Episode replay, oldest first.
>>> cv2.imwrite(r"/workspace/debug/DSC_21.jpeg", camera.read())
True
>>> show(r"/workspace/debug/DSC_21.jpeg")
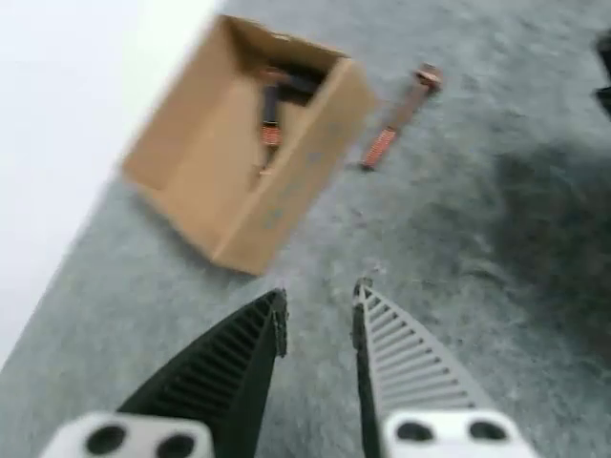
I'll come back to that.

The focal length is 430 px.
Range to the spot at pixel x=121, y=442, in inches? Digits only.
2.8
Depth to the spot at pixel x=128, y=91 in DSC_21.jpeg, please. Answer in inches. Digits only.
16.4
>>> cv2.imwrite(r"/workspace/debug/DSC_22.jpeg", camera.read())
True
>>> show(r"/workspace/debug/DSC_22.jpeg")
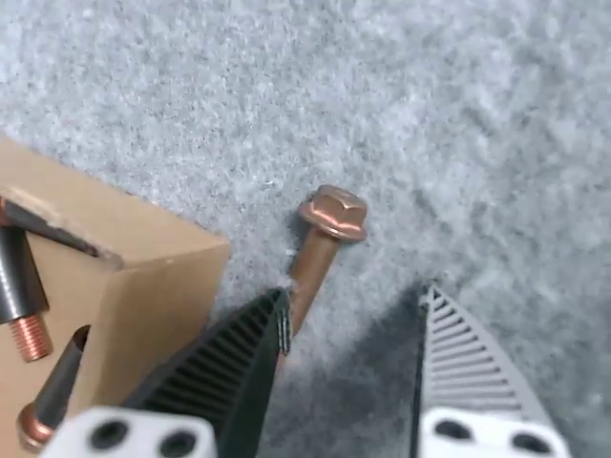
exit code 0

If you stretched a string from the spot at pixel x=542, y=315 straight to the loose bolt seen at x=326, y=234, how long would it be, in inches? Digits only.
2.4
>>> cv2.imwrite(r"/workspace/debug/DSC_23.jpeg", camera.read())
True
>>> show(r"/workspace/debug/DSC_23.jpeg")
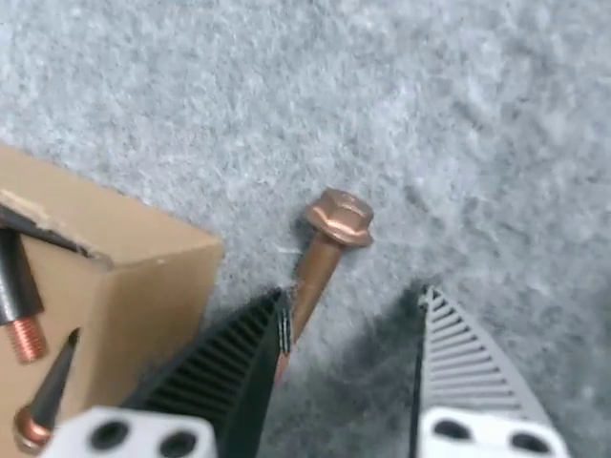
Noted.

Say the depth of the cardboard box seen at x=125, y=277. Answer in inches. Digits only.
3.8
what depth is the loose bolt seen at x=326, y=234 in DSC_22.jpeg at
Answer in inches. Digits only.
4.7
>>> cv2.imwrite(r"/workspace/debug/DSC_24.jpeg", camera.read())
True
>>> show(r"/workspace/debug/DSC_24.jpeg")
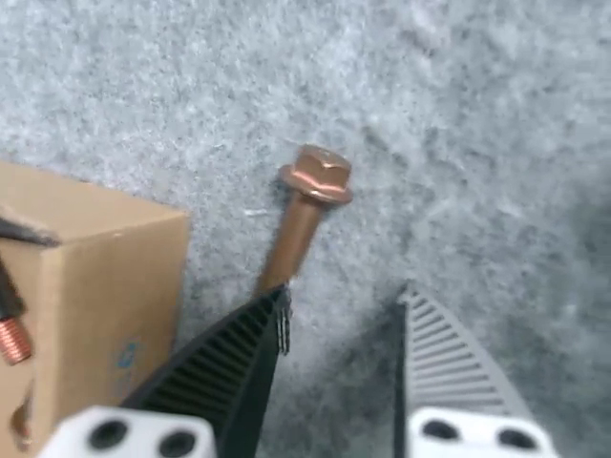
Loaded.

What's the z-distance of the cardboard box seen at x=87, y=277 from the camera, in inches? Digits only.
3.8
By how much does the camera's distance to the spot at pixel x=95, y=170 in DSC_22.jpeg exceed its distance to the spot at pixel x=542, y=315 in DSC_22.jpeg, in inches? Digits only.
1.6
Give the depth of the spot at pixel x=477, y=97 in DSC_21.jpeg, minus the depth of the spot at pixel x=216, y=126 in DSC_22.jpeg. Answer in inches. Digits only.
5.3
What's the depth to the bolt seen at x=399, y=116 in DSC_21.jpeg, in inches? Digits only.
11.6
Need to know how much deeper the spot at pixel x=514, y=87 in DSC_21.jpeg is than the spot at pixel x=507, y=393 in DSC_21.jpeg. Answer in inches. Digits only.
1.8
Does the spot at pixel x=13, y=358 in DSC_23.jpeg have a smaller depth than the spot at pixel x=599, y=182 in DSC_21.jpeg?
Yes.
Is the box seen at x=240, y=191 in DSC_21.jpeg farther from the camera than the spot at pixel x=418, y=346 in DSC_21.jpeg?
Yes.
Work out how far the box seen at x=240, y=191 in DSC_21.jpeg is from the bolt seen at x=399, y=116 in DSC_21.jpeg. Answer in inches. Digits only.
5.5
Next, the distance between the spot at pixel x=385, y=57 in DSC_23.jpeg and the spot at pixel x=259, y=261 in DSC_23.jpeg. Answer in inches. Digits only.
2.8
